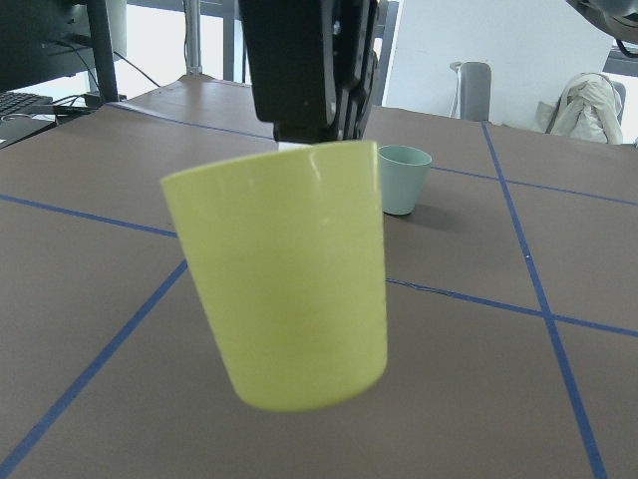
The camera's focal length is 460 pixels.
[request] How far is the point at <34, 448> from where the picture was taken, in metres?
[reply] 0.313
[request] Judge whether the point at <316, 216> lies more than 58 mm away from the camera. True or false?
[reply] true
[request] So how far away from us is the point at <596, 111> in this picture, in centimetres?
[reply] 167.3
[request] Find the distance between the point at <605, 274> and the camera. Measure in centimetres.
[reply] 60.1
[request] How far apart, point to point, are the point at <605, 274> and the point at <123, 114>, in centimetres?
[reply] 88.3
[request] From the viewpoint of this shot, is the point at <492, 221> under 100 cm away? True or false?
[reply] true
